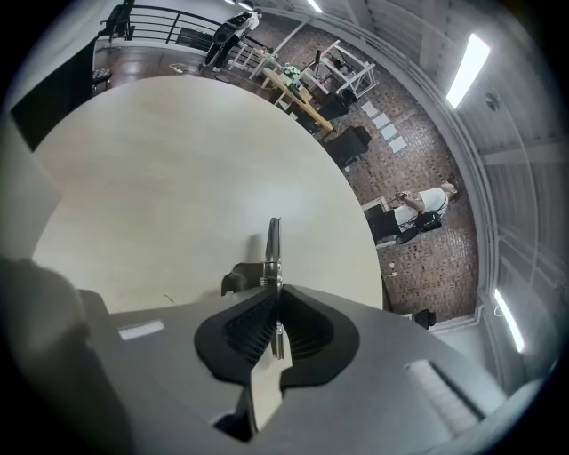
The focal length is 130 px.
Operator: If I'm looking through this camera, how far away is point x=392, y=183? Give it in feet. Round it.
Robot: Approx. 6 feet.
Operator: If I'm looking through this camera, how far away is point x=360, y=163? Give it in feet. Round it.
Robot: Approx. 6 feet.
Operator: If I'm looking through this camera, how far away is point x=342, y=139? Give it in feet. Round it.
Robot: Approx. 5 feet.
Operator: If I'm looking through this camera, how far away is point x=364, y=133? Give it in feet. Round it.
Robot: Approx. 5 feet.
